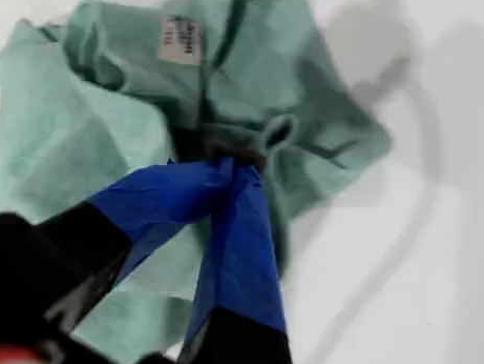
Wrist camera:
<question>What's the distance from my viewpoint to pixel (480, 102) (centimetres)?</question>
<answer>The depth is 24.9 cm.</answer>
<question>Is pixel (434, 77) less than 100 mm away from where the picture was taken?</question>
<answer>no</answer>
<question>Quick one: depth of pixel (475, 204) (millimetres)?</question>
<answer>Pixel (475, 204) sits about 253 mm away.</answer>
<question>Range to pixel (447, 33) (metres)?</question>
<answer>0.250 m, roughly.</answer>
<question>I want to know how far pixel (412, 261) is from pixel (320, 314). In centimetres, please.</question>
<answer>They're about 5.3 cm apart.</answer>
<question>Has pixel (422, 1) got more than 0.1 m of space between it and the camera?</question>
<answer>yes</answer>
